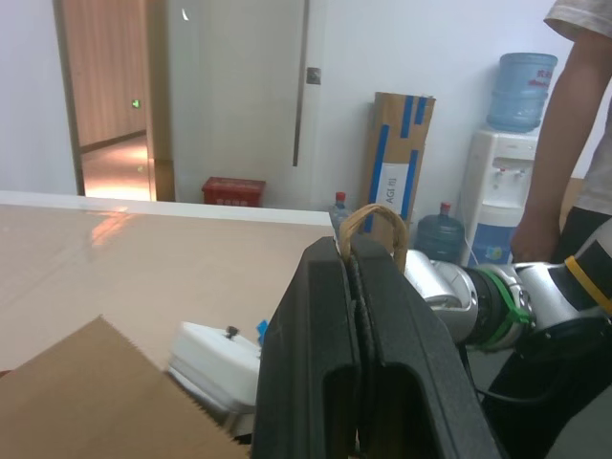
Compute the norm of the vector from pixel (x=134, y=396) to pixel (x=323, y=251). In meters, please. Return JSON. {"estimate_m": 0.112}
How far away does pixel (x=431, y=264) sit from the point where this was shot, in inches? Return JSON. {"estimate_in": 11.5}
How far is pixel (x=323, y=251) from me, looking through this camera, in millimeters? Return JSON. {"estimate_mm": 81}
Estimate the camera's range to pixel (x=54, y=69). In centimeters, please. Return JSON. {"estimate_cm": 98.8}
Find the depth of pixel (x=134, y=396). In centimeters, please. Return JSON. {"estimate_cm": 14.5}
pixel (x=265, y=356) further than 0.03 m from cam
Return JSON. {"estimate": true}
